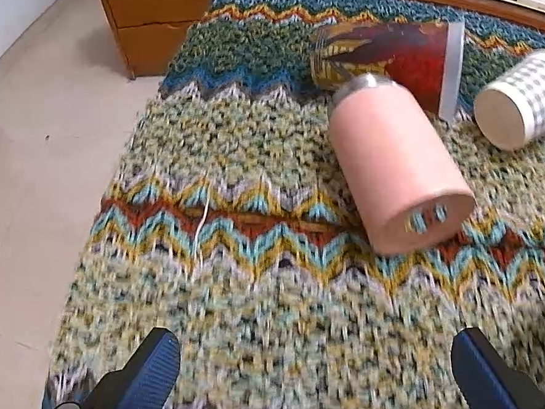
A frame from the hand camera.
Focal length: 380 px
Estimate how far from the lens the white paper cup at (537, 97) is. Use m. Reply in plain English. The distance from the camera to the white paper cup at (537, 97) is 0.235 m.
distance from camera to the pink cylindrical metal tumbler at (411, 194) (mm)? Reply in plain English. From where the picture was taken, the pink cylindrical metal tumbler at (411, 194) is about 183 mm away.
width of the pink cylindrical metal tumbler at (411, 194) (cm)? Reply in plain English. From the image, the width of the pink cylindrical metal tumbler at (411, 194) is estimated at 6.0 cm.
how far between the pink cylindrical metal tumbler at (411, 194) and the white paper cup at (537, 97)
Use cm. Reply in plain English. The segment joining the pink cylindrical metal tumbler at (411, 194) and the white paper cup at (537, 97) has a length of 15.4 cm.
